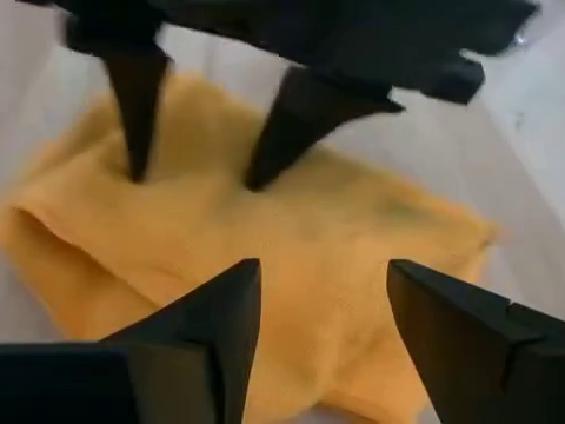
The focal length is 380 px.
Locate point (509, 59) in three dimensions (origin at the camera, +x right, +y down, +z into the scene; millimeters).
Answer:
(211, -142, 356)

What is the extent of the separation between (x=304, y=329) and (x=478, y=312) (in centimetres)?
8.3

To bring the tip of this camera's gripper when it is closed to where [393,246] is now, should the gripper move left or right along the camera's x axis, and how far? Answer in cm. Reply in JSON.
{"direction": "right", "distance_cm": 4.2}

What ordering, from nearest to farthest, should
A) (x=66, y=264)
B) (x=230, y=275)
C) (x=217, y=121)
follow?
(x=230, y=275), (x=66, y=264), (x=217, y=121)

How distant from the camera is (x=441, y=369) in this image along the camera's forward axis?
0.076 m

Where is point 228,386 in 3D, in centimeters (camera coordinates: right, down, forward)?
(-1.1, 3.4, 7.5)

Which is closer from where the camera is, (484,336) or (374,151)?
(484,336)

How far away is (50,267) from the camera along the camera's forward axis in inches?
5.35

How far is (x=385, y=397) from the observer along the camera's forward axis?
0.452 feet

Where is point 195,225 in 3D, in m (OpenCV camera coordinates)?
(-0.036, 0.006, 0.160)

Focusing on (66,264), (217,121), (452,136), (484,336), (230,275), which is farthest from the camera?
(452,136)

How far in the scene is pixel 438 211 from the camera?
7.72 inches

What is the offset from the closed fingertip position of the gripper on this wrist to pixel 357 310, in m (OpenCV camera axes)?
(0.020, 0.020, 0.042)

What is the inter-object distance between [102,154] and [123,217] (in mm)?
32

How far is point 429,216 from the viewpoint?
19.3cm

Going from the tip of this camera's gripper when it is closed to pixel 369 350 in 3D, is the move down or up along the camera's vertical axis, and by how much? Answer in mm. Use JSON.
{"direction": "down", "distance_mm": 34}

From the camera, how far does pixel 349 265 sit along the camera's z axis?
0.535ft

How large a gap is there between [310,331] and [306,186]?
7.4cm

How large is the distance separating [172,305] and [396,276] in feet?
0.186

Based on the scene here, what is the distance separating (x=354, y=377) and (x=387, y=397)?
14 millimetres

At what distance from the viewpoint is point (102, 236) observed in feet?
0.468

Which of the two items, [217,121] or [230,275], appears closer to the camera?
[230,275]

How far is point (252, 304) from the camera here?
0.315ft

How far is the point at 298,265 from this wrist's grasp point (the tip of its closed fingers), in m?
0.049

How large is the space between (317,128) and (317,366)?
9.6 centimetres

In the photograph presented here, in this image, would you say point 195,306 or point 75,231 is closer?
point 195,306

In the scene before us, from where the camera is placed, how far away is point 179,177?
174mm
